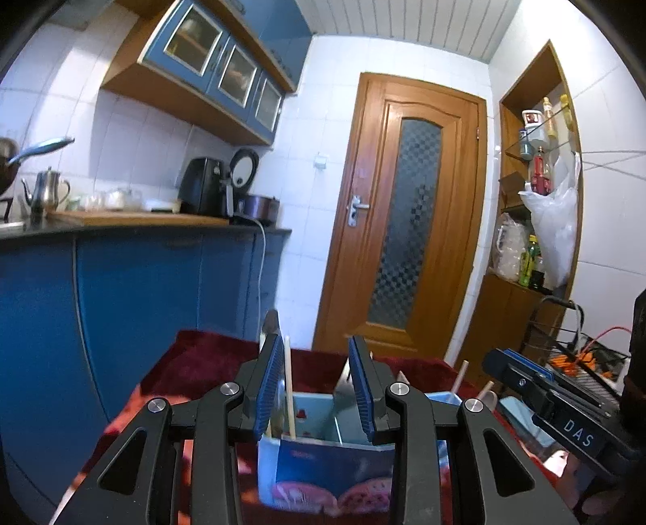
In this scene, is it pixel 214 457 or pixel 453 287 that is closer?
pixel 214 457

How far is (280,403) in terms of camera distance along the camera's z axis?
0.604ft

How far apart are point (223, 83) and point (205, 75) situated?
13.4 centimetres

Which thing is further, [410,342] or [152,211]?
[410,342]

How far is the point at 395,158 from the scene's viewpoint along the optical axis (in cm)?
128.4

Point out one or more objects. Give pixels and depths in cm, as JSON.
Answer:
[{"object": "red-clothed table", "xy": [194, 364], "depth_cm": 35.0}, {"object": "blue caddy", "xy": [323, 465], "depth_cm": 13.6}]

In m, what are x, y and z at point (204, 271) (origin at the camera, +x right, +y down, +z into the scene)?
(-0.402, -0.017, 0.824)

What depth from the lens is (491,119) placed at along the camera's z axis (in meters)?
1.08

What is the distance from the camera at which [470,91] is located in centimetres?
107.7

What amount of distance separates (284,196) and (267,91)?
686 millimetres

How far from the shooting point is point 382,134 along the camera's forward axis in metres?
1.27

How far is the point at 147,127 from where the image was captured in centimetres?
79.6

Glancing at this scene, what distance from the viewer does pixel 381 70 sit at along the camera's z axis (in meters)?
1.20

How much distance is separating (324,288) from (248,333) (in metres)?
0.52

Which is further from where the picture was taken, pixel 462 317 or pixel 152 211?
pixel 462 317

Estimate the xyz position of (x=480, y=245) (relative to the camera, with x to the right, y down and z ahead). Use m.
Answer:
(0.968, -0.185, 1.246)

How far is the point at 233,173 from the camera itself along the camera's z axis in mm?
1296

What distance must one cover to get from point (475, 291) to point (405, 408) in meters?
1.51
